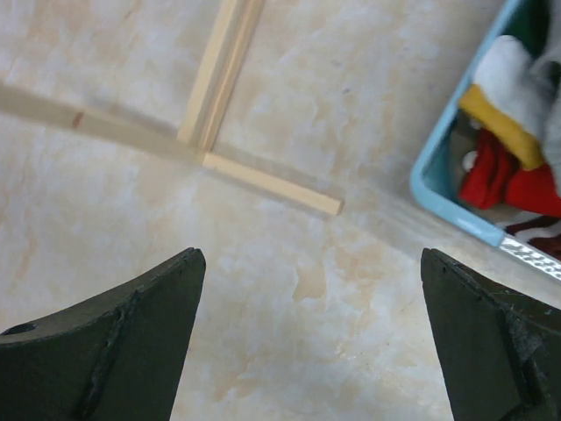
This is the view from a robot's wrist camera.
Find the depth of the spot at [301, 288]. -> approximately 12.9 inches
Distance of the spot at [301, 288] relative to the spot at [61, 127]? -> approximately 8.4 inches
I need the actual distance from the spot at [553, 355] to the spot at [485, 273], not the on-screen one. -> approximately 9.9 inches
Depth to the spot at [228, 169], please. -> approximately 12.8 inches
